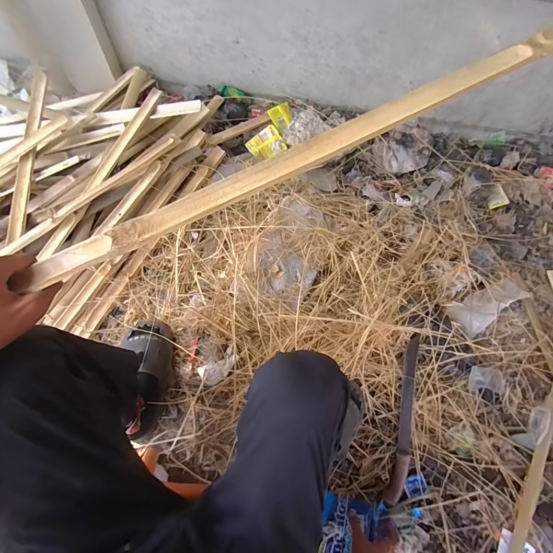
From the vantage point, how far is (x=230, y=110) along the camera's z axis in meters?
1.097

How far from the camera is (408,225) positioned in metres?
0.996

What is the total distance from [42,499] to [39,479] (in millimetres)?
26

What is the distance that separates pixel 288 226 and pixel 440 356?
52.6cm

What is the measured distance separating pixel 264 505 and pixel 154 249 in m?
0.724

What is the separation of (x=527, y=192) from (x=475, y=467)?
945 millimetres

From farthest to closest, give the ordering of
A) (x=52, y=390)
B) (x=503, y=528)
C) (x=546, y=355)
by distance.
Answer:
(x=546, y=355), (x=503, y=528), (x=52, y=390)

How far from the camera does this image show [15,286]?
0.337 meters

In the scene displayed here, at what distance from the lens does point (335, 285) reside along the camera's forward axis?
2.707 feet

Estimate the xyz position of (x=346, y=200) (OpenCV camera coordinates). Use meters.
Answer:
(0.233, -0.250, 1.013)

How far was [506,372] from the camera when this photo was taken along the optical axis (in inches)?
33.14

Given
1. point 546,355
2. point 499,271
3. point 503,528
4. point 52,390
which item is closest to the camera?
point 52,390

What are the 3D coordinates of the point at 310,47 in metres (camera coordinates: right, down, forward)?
(0.106, -0.711, 0.949)

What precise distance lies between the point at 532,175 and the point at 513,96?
0.976 ft

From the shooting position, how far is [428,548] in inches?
27.35

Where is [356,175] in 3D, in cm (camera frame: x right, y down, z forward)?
(28.0, -35.1, 106.7)

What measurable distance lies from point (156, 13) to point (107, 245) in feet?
3.167

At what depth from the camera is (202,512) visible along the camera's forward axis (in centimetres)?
42.8

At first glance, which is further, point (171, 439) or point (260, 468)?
point (171, 439)

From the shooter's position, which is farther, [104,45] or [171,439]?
[104,45]

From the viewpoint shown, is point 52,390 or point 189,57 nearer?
point 52,390

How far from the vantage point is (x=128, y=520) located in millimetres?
411

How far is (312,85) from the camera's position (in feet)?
3.433
